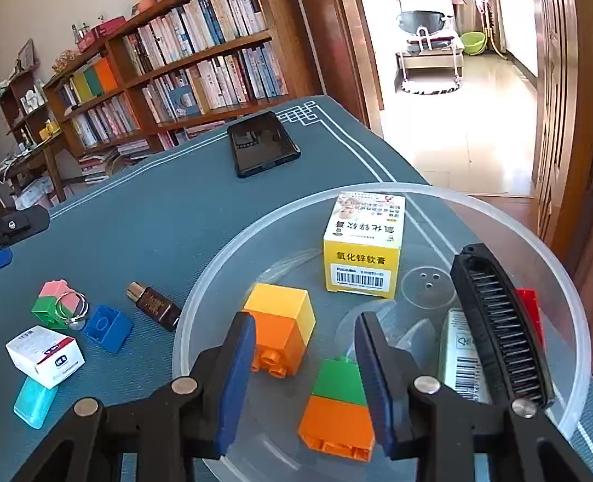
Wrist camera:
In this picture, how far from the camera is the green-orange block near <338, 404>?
About 13.1 cm.
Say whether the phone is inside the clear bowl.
No, it's on the table.
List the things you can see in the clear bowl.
The bowl holds a yellow and white box, a yellow and orange block pair, a green and orange block pair, a black comb-like item, a white and green box, and a partly hidden red item.
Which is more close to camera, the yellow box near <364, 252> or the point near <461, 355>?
The point near <461, 355>, by the look of it.
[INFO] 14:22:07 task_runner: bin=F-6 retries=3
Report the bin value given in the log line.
The bin value is F-6.
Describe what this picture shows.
A gripper reaches over a clear bowl of toy blocks and small boxes on a blue-green covered table, with bookshelves and an open doorway in the background.
